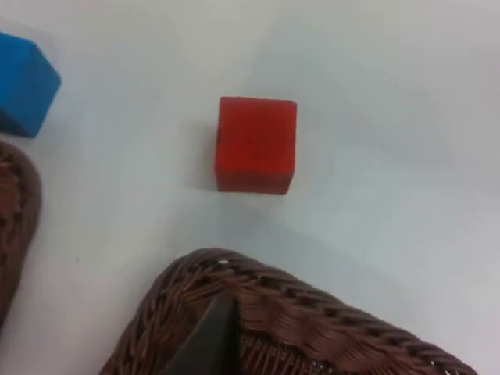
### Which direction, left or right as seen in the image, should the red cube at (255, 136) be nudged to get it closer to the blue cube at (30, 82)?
left

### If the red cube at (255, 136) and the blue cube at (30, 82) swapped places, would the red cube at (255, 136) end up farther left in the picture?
yes

